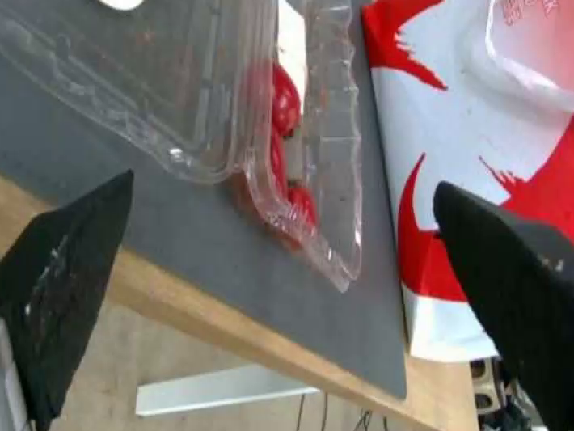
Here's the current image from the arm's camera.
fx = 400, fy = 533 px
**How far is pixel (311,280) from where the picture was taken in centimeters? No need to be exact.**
24 cm

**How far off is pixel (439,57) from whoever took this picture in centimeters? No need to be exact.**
37 cm

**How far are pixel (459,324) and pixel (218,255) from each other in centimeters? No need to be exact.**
25 cm

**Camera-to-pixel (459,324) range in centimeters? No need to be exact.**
35 cm

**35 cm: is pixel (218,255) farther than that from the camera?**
no

